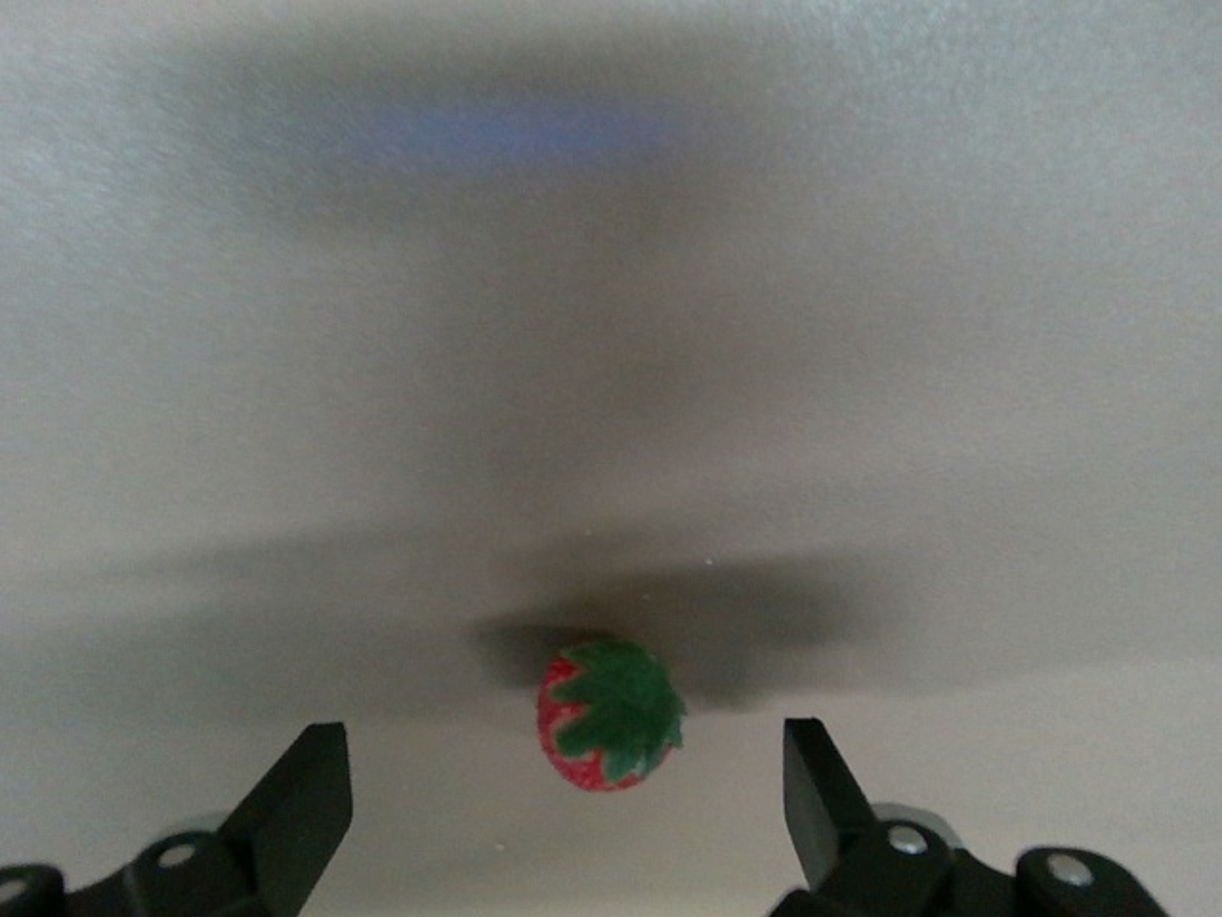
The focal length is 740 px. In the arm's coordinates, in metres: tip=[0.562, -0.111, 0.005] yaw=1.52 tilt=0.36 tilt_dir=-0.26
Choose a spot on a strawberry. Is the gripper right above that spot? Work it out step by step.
Strawberry: pixel (613, 711)
Going straight down, the gripper lands at: (567, 730)
Error right in the image ≈ 0.011 m
Error up in the image ≈ 0.011 m
Image right, in the arm's axes = (cos(yaw), sin(yaw)) = (cos(1.52), sin(1.52)) = (0.051, 0.999)
Image up, in the arm's axes = (-sin(yaw), cos(yaw)) = (-0.999, 0.051)
Move = error right * image right + error up * image up = 0.011 * (0.051, 0.999) + 0.011 * (-0.999, 0.051) = (-0.010, 0.012) m
Target = tip + move = (0.562, -0.111) + (-0.010, 0.012) = (0.552, -0.099) m
Distance to move = sqrt((-0.010)^2 + 0.012^2) = 0.016 m
Lined up (within 0.02 m)? 0.016 < 0.02, so yes
